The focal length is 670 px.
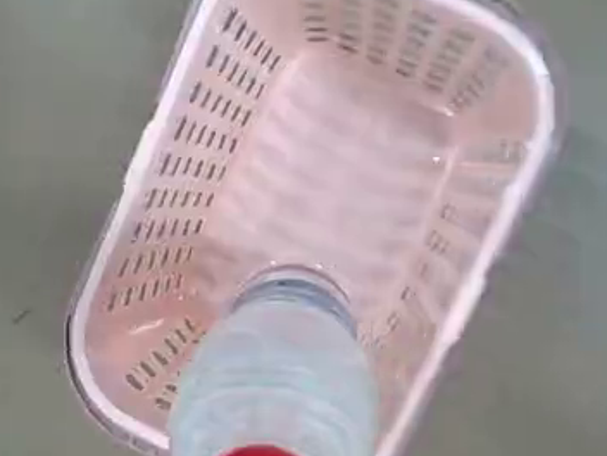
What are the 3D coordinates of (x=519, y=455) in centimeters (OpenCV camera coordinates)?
(17.2, 18.1, 52.1)

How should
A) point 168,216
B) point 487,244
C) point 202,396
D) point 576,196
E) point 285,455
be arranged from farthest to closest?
point 576,196
point 168,216
point 487,244
point 202,396
point 285,455

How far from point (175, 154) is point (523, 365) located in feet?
1.026

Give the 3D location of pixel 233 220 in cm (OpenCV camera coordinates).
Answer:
(-5.5, -0.5, 52.4)

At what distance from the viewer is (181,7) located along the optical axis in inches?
20.69

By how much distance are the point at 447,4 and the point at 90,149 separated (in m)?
0.317

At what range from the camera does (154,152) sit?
1.246 ft

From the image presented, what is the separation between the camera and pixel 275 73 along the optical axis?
49.8 centimetres

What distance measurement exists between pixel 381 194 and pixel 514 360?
16.7 cm

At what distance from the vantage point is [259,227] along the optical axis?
52.3 centimetres

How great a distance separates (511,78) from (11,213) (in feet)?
1.323

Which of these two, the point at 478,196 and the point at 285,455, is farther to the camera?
the point at 478,196

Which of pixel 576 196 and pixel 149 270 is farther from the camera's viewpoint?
pixel 576 196

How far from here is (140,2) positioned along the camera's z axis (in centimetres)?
52.8

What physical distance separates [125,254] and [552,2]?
0.357 metres

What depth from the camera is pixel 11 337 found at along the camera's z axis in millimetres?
556

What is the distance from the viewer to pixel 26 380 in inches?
21.94

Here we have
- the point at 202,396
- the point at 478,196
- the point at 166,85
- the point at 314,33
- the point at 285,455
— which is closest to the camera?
the point at 285,455

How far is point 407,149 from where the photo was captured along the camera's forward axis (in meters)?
0.507

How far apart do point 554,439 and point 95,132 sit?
0.439m

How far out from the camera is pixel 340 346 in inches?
8.30

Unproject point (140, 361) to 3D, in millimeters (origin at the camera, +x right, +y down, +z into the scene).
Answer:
(-103, 85, 419)

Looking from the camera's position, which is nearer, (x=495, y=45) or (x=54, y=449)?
(x=495, y=45)
